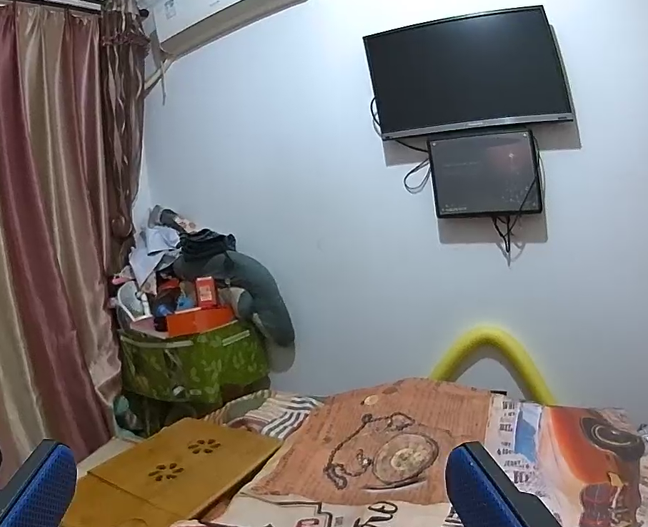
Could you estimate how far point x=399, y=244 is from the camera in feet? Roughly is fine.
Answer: Approx. 6 feet.
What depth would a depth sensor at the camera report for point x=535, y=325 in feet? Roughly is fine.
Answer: Approx. 5 feet.
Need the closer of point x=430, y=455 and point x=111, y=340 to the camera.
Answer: Point x=430, y=455.
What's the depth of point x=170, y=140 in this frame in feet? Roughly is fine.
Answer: Approx. 7 feet.
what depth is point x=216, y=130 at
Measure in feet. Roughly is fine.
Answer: Approx. 7 feet.
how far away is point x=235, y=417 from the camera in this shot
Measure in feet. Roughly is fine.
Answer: Approx. 4 feet.
